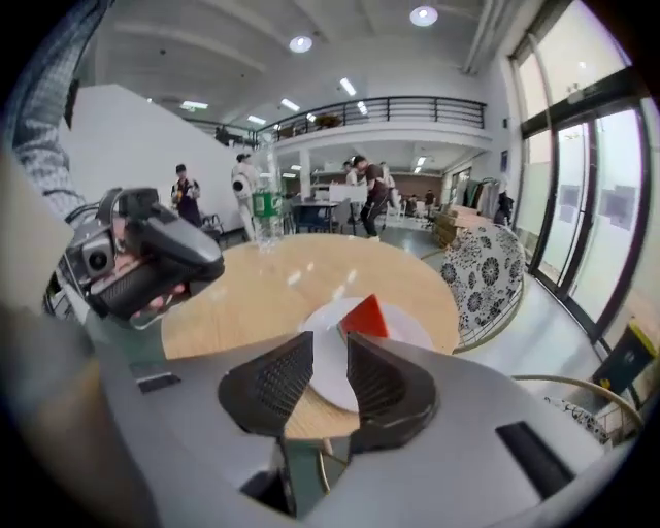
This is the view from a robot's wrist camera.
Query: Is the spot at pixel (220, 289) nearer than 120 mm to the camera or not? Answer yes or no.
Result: No
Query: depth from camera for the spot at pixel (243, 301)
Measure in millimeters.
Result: 219 mm
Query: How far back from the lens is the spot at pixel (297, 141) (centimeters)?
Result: 404.7 cm
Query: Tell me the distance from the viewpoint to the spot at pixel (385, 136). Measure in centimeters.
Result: 317.2 cm
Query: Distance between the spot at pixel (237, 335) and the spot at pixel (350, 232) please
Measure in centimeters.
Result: 312.0 cm
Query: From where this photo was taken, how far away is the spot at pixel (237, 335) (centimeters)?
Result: 16.0 cm
